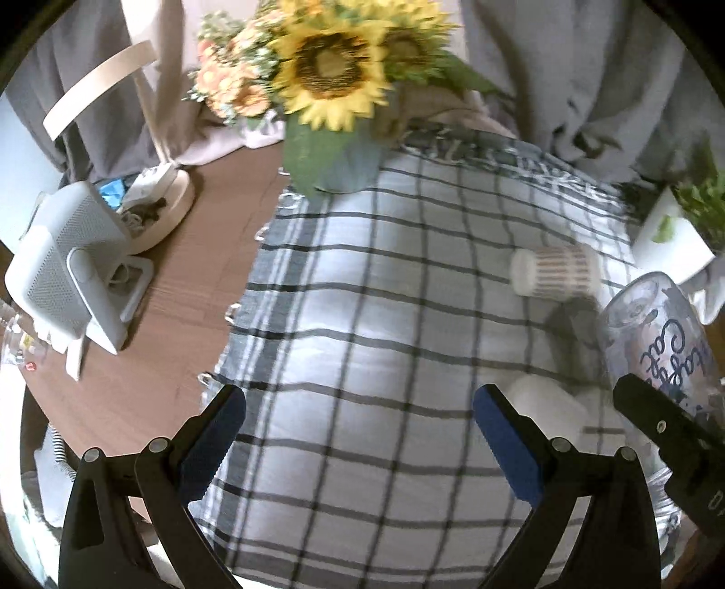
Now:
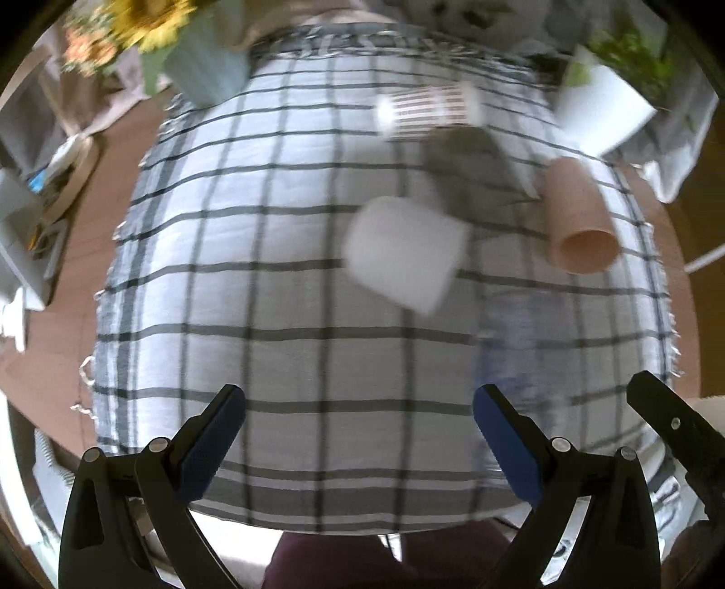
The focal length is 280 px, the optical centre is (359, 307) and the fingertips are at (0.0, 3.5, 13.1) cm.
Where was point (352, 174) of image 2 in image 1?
[491, 327]
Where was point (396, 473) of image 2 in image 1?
[485, 567]
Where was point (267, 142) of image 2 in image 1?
[413, 268]
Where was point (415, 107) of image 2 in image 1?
[553, 274]
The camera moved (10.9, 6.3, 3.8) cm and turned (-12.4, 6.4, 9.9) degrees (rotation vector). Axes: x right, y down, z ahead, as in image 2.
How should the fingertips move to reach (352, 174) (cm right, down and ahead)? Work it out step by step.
Match in image 1: (491, 327)
Lens distortion: too large to triangulate
Estimated depth ≈ 23.5 cm
Right of the camera ≈ -0.6 cm
Down from the camera ≈ -12.2 cm
Offset = (right, down, depth) - fingertips = (-0.6, -12.2, 23.5) - (0.0, 3.5, 13.1) = (-0.6, -15.7, 10.4) cm
Between the fingers? no
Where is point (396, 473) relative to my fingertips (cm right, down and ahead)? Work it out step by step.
Match in image 1: (485, 567)
Lens distortion: too large to triangulate
Estimated depth ≈ 17.7 cm
Right of the camera ≈ 2.7 cm
Down from the camera ≈ 12.1 cm
Offset = (right, down, depth) - fingertips = (2.7, 12.1, 17.7) - (0.0, 3.5, 13.1) = (2.7, 8.6, 4.6) cm
Between the fingers? no
